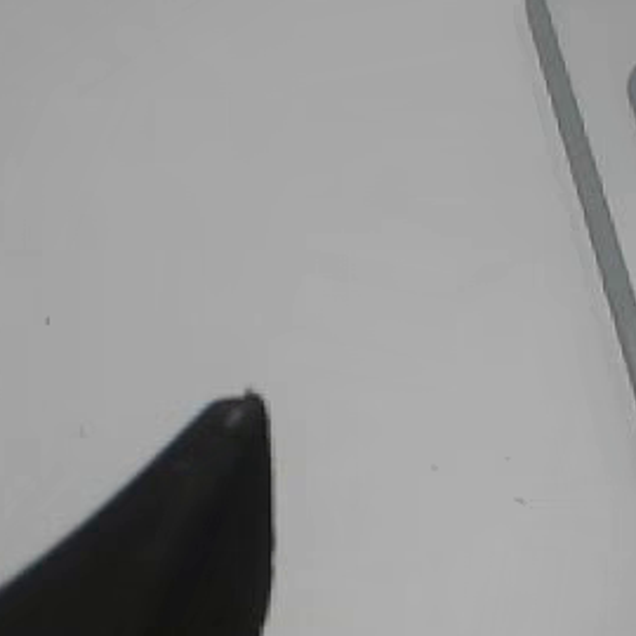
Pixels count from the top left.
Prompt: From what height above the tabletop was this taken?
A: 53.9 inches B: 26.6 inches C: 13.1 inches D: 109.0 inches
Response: C

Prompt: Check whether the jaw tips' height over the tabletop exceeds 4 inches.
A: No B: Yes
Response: B

